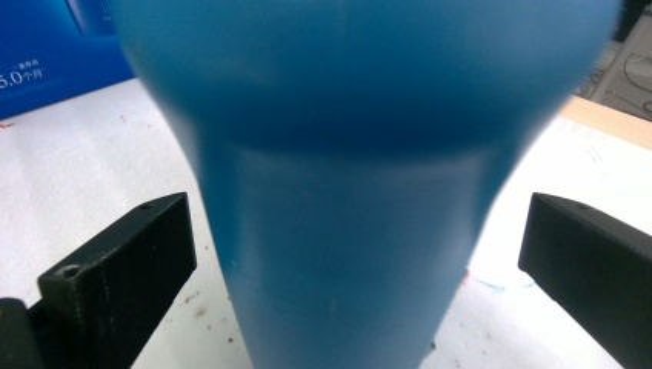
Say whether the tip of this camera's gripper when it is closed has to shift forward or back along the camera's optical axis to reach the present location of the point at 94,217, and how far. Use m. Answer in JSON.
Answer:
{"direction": "forward", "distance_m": 0.100}

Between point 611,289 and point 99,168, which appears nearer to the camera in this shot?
point 611,289

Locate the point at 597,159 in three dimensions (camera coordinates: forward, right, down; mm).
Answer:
(255, 209, -19)

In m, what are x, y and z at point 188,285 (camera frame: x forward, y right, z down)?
(0.179, -0.074, 0.054)

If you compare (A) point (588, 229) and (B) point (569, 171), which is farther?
(B) point (569, 171)

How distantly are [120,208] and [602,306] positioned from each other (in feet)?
0.796

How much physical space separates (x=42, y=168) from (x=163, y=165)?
0.088 m

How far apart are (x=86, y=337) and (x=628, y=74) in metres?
1.748

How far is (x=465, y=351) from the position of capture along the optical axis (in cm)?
15.6

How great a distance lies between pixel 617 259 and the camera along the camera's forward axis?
68 mm

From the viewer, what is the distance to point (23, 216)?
0.697ft

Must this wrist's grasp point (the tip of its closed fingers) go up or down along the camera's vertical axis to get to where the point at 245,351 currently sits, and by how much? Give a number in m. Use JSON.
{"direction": "down", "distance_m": 0.072}

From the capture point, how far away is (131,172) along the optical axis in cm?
24.1

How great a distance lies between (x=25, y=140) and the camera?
26.7 cm

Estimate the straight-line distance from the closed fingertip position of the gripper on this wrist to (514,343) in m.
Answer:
0.116

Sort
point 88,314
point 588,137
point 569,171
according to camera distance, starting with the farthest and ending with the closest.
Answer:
point 588,137 → point 569,171 → point 88,314

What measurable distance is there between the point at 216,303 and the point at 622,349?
15.9 cm

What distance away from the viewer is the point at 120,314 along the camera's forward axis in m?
0.065

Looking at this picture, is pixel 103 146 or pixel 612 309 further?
pixel 103 146

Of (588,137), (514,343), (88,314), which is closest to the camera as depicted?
(88,314)

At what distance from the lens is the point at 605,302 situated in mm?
71

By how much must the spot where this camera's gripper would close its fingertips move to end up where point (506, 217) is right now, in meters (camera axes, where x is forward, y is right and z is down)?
(0.101, 0.107, 0.015)

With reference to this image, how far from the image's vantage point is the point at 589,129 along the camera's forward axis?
28.1 cm

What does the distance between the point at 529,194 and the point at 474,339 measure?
0.118 meters

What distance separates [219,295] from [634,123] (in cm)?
38.1

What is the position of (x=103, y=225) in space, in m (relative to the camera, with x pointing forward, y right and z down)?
(0.208, -0.139, 0.026)

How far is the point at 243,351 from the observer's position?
156 millimetres
